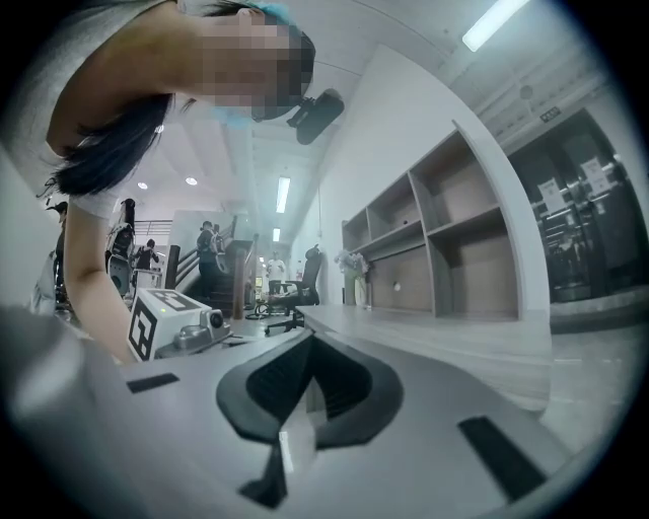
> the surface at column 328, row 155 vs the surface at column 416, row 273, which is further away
the surface at column 328, row 155
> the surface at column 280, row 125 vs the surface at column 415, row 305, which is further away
the surface at column 280, row 125
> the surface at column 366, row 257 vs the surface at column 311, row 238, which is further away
the surface at column 311, row 238
